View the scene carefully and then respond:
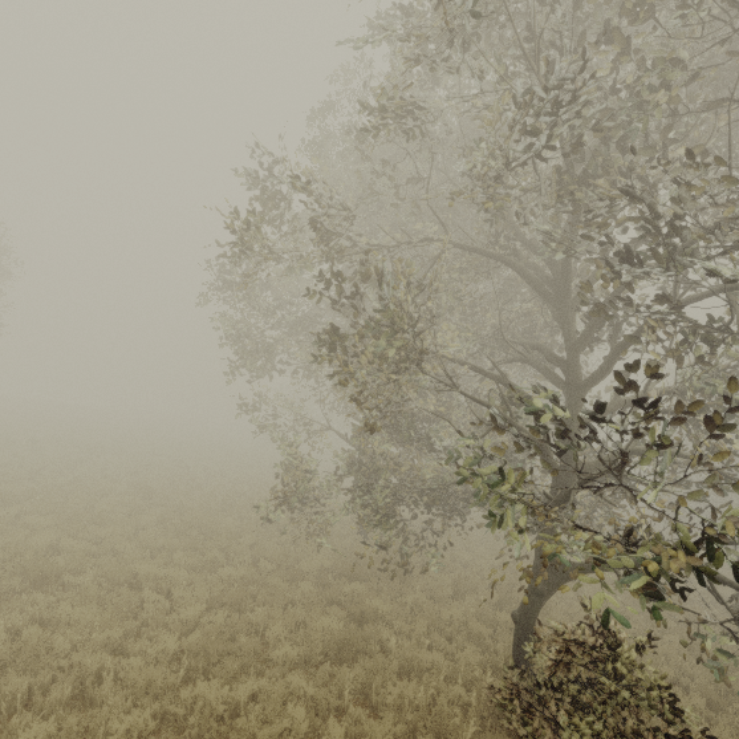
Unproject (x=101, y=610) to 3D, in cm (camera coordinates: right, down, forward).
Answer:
(-518, 470, 855)

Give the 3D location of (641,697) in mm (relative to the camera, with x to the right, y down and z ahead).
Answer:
(3303, 3966, 5081)

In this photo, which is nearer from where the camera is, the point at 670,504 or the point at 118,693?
the point at 118,693

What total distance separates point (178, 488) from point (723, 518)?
793 inches

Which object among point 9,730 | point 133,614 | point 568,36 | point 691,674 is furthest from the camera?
point 691,674

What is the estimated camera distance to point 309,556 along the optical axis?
13.2 m

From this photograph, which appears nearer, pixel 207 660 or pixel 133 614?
pixel 207 660

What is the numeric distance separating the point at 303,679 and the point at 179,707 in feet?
5.87

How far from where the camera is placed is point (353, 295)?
759 cm

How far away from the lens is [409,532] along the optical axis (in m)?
11.0

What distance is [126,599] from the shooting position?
885 centimetres

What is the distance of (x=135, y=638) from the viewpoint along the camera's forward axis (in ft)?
27.2

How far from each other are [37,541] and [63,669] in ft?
16.2

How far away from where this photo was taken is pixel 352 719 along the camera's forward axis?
679 cm

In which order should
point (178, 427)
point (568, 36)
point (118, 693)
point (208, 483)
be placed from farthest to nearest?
point (178, 427), point (208, 483), point (568, 36), point (118, 693)

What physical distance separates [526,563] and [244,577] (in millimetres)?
11110

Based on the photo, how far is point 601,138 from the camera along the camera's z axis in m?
6.34

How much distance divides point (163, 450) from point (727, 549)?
29096 mm

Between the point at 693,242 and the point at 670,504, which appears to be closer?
the point at 693,242

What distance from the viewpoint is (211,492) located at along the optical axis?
18713 mm

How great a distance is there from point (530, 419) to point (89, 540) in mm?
12864

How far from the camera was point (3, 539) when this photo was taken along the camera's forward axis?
35.0 feet
